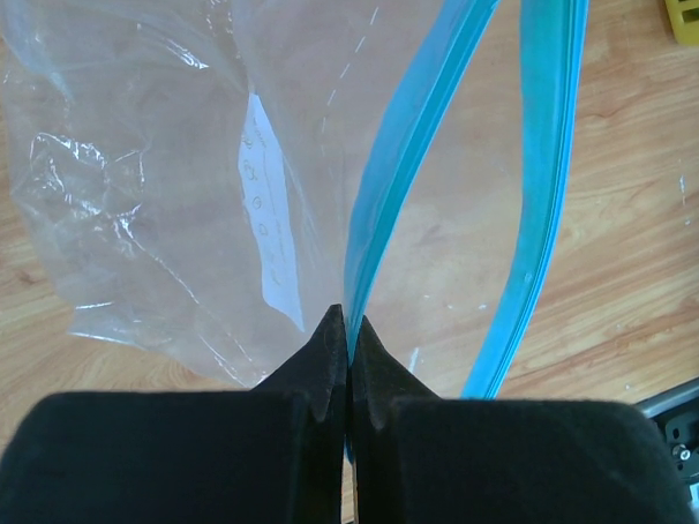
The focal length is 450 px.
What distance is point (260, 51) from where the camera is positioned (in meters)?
0.274

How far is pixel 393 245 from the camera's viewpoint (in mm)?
317

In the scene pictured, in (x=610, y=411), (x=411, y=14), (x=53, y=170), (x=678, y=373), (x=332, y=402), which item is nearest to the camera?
(x=610, y=411)

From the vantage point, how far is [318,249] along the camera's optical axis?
0.306 meters

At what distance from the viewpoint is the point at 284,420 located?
0.115 feet

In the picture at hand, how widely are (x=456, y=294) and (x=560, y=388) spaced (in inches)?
5.13

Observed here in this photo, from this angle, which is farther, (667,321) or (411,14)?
(667,321)

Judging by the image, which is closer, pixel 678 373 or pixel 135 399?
pixel 135 399

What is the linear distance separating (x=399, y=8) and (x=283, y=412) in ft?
1.004

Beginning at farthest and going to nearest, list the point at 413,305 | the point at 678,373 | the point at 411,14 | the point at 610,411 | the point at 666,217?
the point at 678,373, the point at 666,217, the point at 413,305, the point at 411,14, the point at 610,411

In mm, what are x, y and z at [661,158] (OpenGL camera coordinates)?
(243, 80, -346)

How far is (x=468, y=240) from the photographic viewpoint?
12.88 inches

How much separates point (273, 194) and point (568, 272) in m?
0.233

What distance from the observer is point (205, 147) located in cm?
27.9

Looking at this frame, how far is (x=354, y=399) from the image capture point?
8.0 cm

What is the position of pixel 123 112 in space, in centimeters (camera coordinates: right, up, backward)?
(-13.4, 8.9, -26.6)

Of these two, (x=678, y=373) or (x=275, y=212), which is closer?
(x=275, y=212)

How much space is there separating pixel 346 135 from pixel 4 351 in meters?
0.256

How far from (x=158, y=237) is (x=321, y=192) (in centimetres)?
10.7

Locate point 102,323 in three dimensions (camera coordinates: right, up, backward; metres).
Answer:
(-0.159, -0.040, -0.288)

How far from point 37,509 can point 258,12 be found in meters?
0.294

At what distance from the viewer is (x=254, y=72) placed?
276 mm

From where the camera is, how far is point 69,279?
0.914 feet
